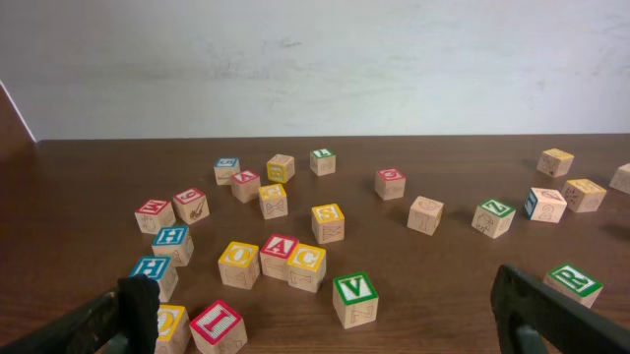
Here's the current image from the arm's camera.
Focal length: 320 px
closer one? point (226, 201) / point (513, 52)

point (226, 201)

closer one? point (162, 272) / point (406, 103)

point (162, 272)

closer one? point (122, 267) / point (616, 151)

point (122, 267)

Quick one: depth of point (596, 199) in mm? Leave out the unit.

394

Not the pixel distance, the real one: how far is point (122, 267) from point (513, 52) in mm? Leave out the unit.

660

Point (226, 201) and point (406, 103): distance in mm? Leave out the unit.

369

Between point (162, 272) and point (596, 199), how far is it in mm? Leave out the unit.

503

